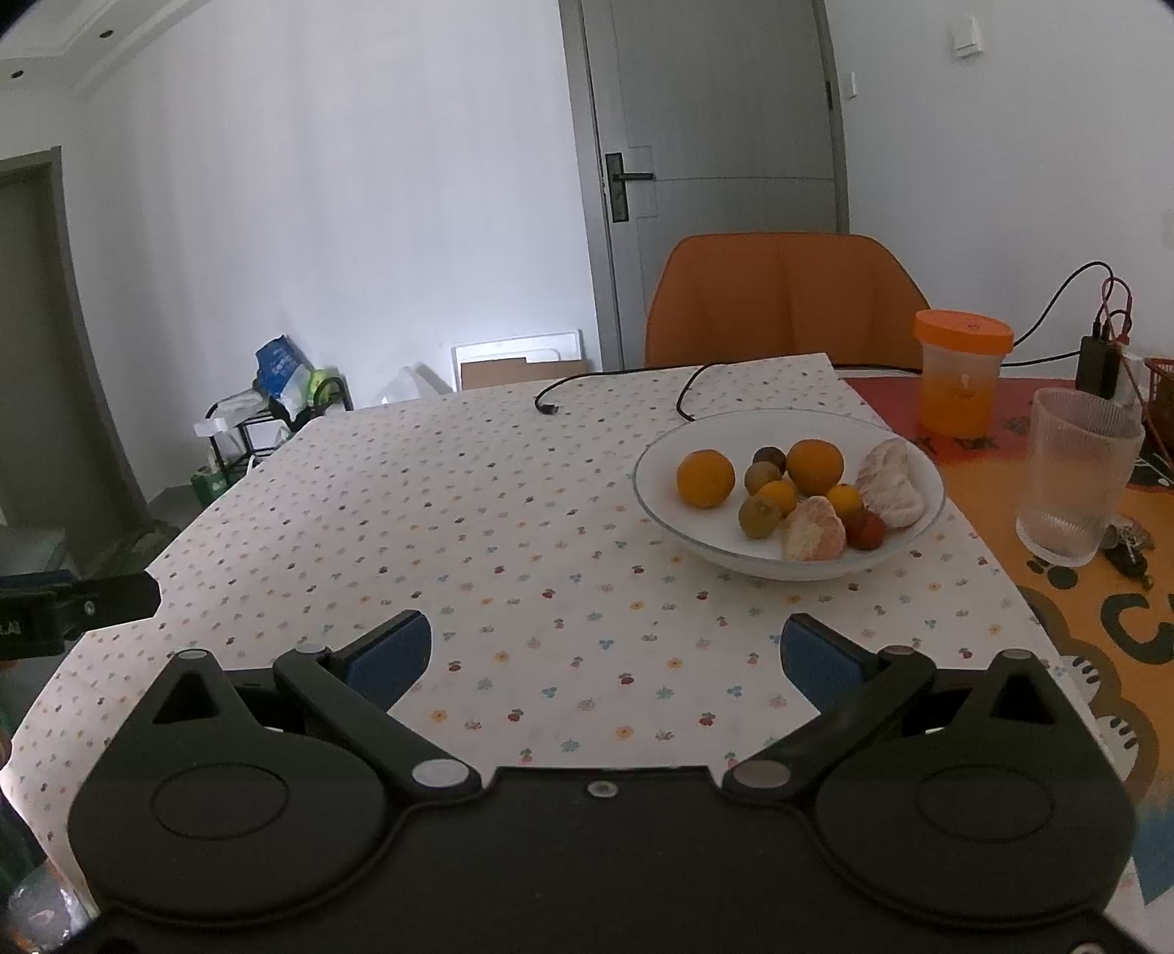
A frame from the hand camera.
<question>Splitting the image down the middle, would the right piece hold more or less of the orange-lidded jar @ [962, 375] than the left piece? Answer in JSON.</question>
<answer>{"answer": "more"}</answer>
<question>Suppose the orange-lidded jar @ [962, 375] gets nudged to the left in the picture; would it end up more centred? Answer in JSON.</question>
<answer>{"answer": "yes"}</answer>
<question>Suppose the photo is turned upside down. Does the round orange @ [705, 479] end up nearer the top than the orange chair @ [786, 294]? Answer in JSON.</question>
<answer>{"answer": "yes"}</answer>
